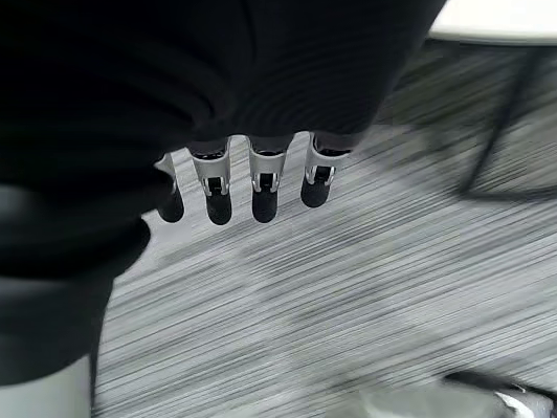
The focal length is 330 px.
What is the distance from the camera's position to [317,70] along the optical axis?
0.074m

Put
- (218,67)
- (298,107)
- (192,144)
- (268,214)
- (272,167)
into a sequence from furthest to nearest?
(268,214)
(272,167)
(192,144)
(298,107)
(218,67)

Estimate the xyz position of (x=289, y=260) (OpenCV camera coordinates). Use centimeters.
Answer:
(2.4, 11.5, 73.8)

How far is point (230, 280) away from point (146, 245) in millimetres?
700

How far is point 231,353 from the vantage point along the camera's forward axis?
702mm

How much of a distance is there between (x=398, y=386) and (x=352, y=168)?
44.4 centimetres

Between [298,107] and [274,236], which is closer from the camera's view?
[298,107]

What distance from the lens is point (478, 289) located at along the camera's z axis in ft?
2.100

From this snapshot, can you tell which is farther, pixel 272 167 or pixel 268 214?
pixel 268 214

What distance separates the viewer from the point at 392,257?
2.272ft

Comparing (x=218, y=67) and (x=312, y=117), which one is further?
(x=312, y=117)

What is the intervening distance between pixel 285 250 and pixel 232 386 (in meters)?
0.309

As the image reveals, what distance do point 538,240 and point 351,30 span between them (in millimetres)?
736

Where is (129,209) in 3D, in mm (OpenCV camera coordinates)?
(-28, 0, 60)

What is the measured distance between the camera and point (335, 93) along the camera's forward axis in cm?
8.3

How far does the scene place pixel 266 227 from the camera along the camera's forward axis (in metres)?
0.772

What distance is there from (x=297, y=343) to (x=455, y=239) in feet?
1.212

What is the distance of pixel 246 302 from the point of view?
2.390 ft

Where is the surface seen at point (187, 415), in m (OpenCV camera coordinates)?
(-0.195, 0.446, 0.680)

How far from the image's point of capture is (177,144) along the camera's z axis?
74mm

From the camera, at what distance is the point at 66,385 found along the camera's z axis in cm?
6.2

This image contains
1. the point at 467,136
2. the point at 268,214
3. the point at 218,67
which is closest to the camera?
the point at 218,67

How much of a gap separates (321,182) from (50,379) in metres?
0.138
